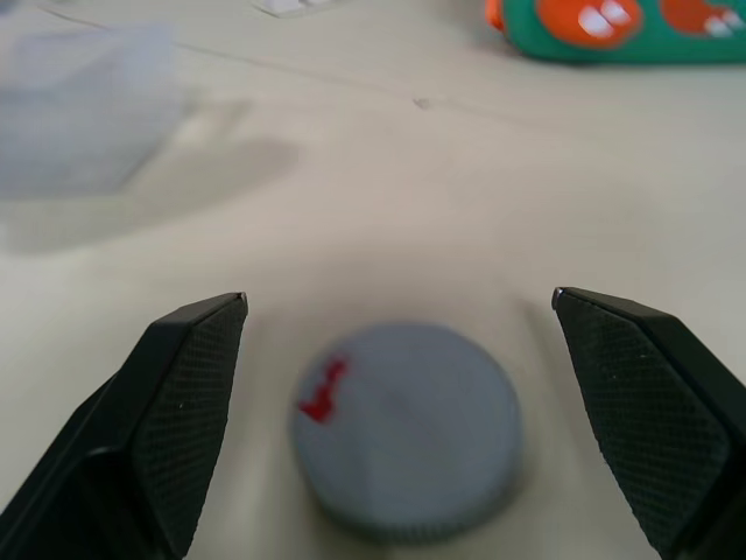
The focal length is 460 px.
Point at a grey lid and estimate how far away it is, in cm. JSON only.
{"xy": [408, 434], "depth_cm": 8.3}
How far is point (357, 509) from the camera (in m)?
0.076
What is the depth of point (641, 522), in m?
0.070
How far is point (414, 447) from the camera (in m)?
0.081
